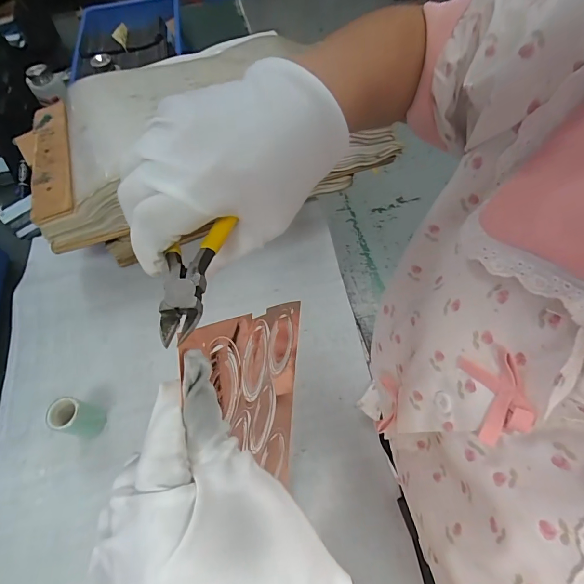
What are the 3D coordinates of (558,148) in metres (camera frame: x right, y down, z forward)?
(0.145, -0.078, 0.199)

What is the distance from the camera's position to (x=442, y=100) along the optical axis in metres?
0.257

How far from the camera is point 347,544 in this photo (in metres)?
0.394

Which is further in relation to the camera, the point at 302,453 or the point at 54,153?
the point at 54,153

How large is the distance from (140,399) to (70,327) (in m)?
0.156

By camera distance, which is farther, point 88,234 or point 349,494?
point 88,234

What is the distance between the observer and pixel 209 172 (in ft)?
0.530

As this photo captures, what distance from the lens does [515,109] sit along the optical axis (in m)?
0.204

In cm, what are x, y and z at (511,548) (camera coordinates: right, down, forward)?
(10.7, 12.5, 17.9)

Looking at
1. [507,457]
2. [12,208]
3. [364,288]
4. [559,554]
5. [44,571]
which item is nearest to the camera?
[559,554]

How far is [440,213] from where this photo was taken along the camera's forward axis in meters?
0.258

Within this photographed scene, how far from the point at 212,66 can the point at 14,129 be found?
0.430 metres

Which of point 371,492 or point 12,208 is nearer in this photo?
point 371,492

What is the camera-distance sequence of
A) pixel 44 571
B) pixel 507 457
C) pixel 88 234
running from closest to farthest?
pixel 507 457 < pixel 44 571 < pixel 88 234

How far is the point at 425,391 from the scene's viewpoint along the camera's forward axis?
24.1cm

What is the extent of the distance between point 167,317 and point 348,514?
359 millimetres

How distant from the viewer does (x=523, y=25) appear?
0.227 metres

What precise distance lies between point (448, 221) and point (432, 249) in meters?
0.022

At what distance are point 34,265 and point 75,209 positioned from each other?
7.52 inches

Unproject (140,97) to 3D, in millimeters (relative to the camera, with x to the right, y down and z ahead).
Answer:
(-234, -302, 569)

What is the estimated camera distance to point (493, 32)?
21.8cm

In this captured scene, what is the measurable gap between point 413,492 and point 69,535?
40.2 cm

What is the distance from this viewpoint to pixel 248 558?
5.04 inches
